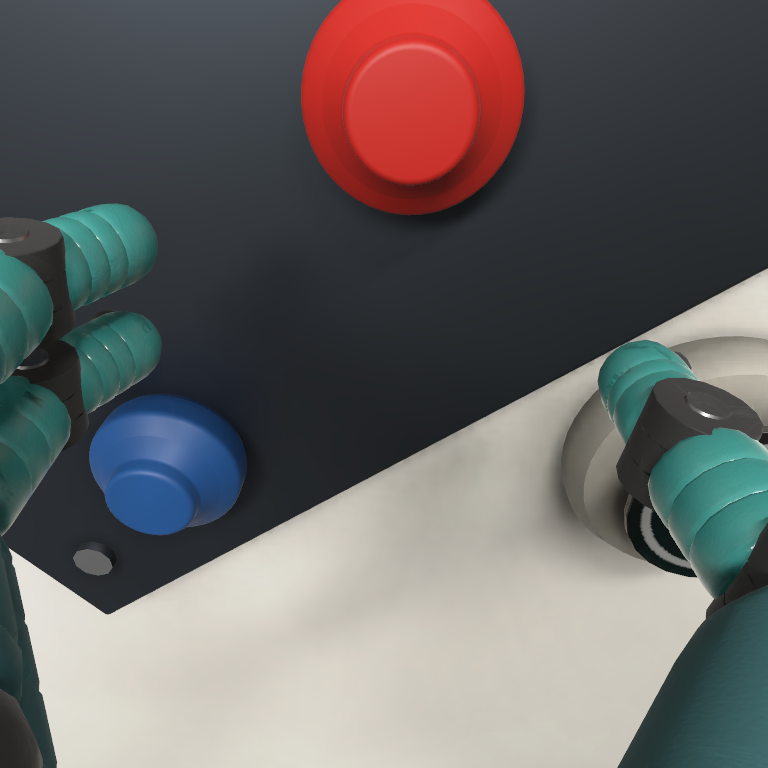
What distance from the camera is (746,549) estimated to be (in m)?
0.083

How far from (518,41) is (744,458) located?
10.8 cm

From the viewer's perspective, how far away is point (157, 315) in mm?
190

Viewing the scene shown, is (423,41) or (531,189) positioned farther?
(531,189)

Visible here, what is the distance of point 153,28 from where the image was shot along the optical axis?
0.482 feet

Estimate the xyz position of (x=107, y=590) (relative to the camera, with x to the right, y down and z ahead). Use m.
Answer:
(-0.120, 0.090, 0.266)

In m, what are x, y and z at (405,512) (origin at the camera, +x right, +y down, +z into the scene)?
(0.009, 0.054, 0.256)

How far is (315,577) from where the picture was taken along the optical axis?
11.08 inches

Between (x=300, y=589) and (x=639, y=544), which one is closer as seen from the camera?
(x=639, y=544)

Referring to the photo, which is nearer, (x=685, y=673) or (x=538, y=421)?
(x=685, y=673)

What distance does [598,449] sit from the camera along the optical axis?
21.3cm

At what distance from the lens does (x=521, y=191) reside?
16.4 centimetres

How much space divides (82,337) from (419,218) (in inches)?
3.66

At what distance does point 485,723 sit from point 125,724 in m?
0.212

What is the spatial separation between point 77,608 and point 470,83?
30.1cm

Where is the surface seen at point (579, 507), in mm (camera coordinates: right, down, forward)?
(74, 47, 232)

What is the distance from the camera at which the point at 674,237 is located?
168 mm

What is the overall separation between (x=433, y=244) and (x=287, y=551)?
16.2 centimetres

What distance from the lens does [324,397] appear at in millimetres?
204

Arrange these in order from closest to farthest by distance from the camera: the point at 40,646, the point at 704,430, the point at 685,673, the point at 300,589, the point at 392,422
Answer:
the point at 685,673 → the point at 704,430 → the point at 392,422 → the point at 300,589 → the point at 40,646

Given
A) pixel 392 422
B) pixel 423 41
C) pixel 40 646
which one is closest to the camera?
pixel 423 41

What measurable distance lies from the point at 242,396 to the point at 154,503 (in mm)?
44

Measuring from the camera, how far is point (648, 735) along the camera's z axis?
60mm
